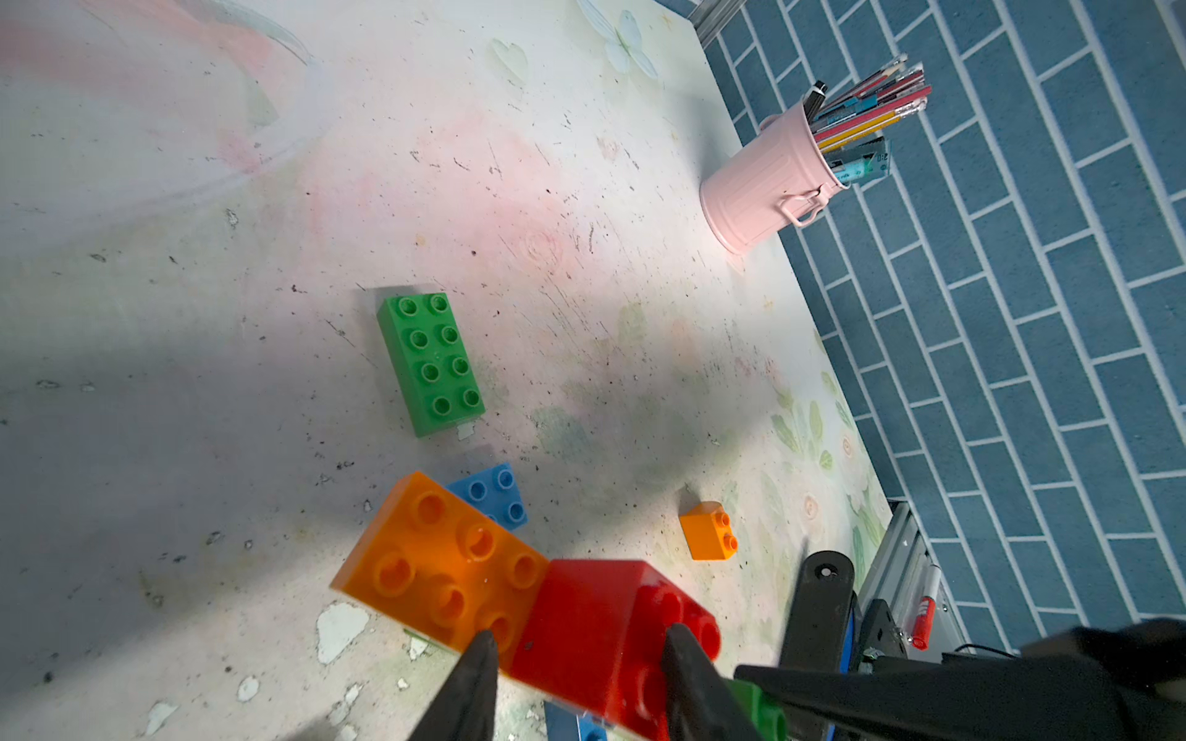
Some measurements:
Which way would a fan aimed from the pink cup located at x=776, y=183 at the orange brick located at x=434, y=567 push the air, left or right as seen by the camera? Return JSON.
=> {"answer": "left"}
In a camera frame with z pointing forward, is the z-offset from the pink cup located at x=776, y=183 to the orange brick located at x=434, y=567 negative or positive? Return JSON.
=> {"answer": "negative"}
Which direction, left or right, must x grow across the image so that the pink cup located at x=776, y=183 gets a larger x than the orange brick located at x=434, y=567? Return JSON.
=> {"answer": "right"}
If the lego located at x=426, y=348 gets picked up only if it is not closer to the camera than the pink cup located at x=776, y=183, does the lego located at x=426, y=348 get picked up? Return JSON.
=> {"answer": "no"}
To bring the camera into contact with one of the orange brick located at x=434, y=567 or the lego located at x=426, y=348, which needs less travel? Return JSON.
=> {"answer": "the orange brick"}
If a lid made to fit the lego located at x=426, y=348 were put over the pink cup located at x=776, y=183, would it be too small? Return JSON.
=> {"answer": "yes"}
